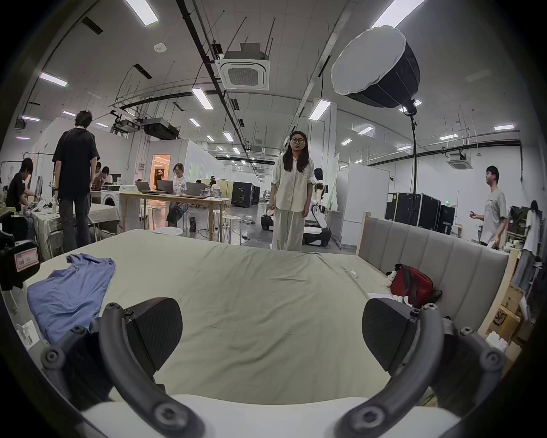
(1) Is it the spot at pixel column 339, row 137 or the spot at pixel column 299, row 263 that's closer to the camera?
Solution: The spot at pixel column 299, row 263
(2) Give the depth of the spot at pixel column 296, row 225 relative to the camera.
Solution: 5 ft
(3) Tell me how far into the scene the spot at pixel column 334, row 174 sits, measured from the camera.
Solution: 12 ft
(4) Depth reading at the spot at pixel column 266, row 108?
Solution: 19 ft
